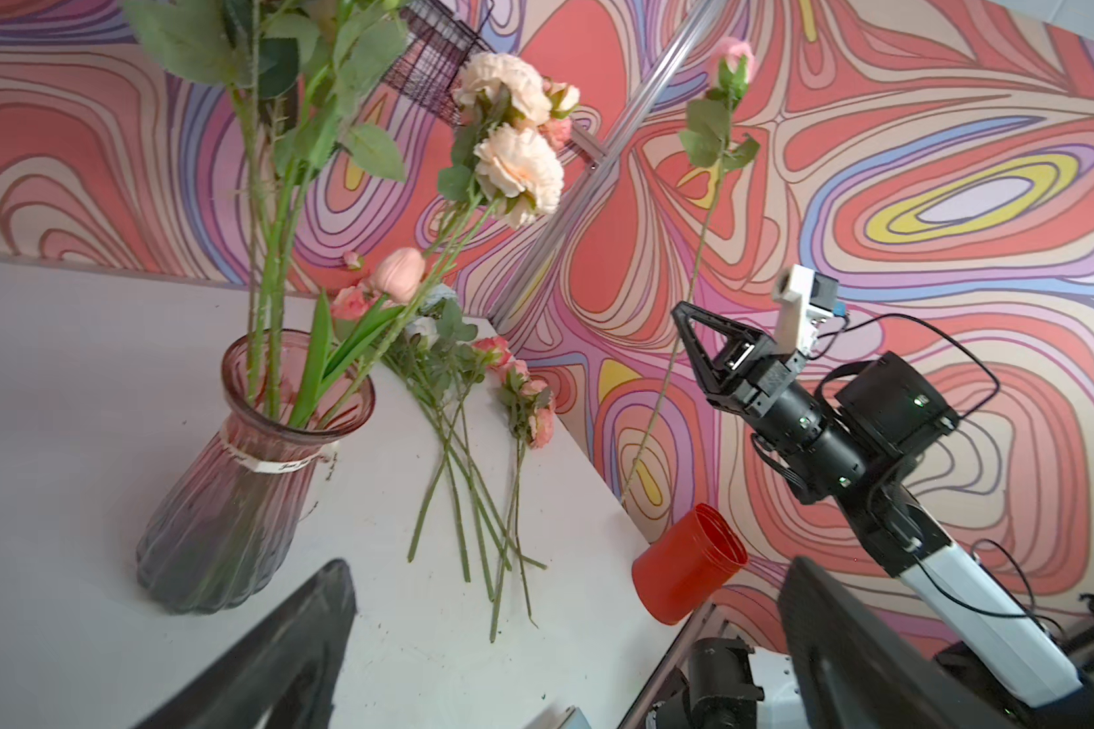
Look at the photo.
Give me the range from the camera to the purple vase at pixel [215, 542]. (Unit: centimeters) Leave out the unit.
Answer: 32.2
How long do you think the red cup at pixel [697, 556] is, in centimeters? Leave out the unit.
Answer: 18.1
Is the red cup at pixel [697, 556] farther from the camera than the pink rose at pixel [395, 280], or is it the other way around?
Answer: red cup
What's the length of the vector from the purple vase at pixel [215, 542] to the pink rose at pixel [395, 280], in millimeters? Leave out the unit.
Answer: 222
